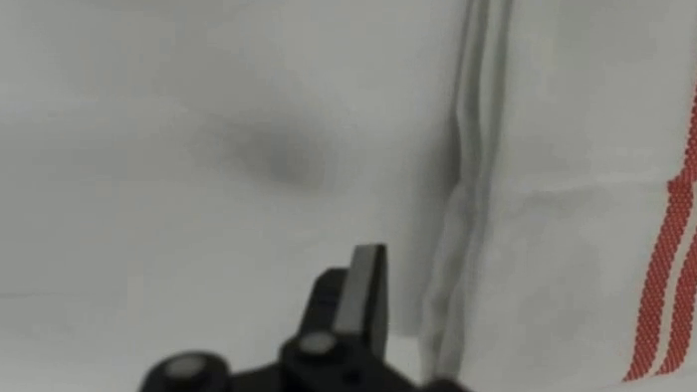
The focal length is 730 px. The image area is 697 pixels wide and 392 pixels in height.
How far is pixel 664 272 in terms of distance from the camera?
22.5cm

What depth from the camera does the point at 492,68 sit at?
179mm

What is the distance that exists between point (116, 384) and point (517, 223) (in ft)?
0.355

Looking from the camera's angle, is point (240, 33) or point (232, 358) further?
point (232, 358)

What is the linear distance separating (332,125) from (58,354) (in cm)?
7.9

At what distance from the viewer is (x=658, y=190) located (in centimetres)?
21.1

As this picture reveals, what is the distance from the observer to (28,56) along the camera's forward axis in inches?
5.82

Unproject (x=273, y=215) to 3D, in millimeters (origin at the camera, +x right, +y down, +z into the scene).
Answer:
(-17, 5, 176)

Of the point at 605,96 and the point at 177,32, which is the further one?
the point at 605,96

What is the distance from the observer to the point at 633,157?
8.02 inches

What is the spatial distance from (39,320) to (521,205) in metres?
0.120

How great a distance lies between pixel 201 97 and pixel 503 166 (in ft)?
0.259

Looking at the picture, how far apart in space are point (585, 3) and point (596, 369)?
12.0cm

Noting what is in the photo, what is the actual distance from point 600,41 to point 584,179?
0.039m

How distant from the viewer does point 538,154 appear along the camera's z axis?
193 mm

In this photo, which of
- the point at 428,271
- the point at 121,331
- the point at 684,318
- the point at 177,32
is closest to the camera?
the point at 177,32

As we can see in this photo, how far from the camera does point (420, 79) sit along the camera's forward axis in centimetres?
17.4

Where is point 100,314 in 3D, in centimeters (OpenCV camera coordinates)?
(-5.4, 2.6, 17.2)

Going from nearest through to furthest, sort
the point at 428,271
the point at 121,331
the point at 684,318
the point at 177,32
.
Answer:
1. the point at 177,32
2. the point at 121,331
3. the point at 428,271
4. the point at 684,318

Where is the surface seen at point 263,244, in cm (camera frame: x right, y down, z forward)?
(-2.0, 1.1, 17.8)

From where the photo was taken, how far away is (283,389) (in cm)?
11.5

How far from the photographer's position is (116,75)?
0.504ft
